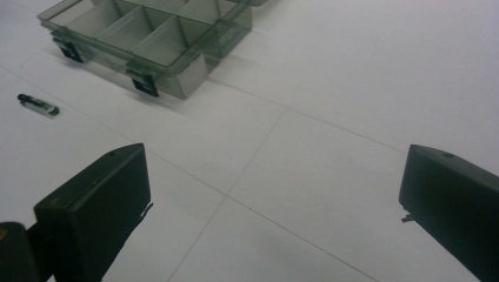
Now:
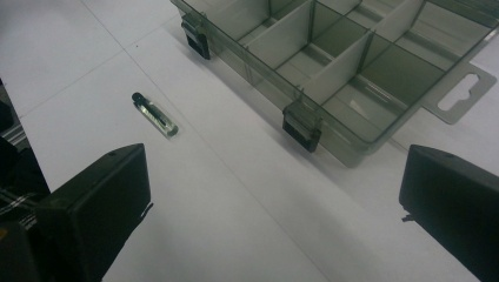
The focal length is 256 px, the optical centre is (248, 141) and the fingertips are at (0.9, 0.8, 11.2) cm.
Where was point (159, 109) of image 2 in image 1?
[42, 100]
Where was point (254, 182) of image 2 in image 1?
[119, 126]
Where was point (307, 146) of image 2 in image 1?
[152, 93]
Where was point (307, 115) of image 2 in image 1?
[137, 66]
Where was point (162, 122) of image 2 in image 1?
[45, 107]
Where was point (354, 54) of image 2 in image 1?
[171, 32]
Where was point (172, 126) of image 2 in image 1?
[53, 108]
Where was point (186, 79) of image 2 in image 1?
[65, 79]
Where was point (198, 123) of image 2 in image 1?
[75, 103]
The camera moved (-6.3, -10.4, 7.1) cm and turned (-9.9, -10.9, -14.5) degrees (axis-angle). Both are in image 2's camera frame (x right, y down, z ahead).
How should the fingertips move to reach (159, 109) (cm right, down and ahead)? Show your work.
Same point in image 1: (42, 100)
Lens distortion: small
With the camera's turn undone = (42, 100) rotated by (9.9, 10.9, 14.5) degrees = (123, 19)
Shift in y = 19 − 109 = -90 px
Pixels from centre = 19 − 141 = -122 px
Depth = (focal length × move down − pixels from centre × move ahead) / shift = (256 × (-10.4) − (-122) × 7.1) / (-90) = (-2662.4 − (-866.2)) / (-90) = -1796.2 / (-90) = 20.0 cm
Right of the camera = (x − centre x) × depth / focal length = (159 − 248) × 20.0 / 256 = -7.0 cm
Down from the camera = (y − centre y) × depth / focal length = (109 − 141) × 20.0 / 256 = -2.5 cm
From the fingertips = (right, down, depth) − fingertips = (-7.0, -2.5, 20.0) − (0.9, 0.8, 11.2) = (-7.9, -3.3, 8.8) cm
If I closed now, would that point be between the fingertips? no
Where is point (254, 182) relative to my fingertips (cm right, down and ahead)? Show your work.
Same point in image 1: (119, 126)
Lens distortion: small
With the camera's turn undone = (119, 126) rotated by (9.9, 10.9, 14.5) degrees = (185, 59)
Shift in y = 59 − 182 = -123 px
Pixels from centre = 59 − 141 = -82 px
Depth = (focal length × move down − pixels from centre × move ahead) / shift = (256 × (-10.4) − (-82) × 7.1) / (-123) = (-2662.4 − (-582.2)) / (-123) = -2080.2 / (-123) = 16.9 cm
Right of the camera = (x − centre x) × depth / focal length = (254 − 248) × 16.9 / 256 = 0.4 cm
Down from the camera = (y − centre y) × depth / focal length = (182 − 141) × 16.9 / 256 = 2.7 cm
From the fingertips = (right, down, depth) − fingertips = (0.4, 2.7, 16.9) − (0.9, 0.8, 11.2) = (-0.5, 1.9, 5.7) cm
If I closed now, would that point be between the fingertips? no
